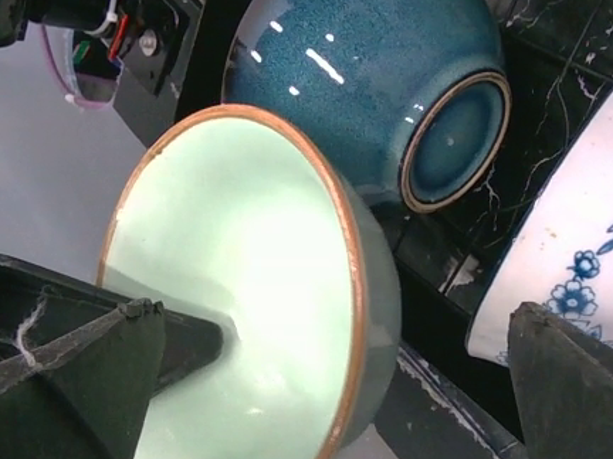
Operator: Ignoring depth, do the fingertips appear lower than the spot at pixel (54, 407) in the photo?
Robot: no
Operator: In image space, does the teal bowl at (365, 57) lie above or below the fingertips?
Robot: above
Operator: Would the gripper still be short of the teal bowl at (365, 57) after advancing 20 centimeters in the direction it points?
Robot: no
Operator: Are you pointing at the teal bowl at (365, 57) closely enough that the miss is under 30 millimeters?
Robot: yes
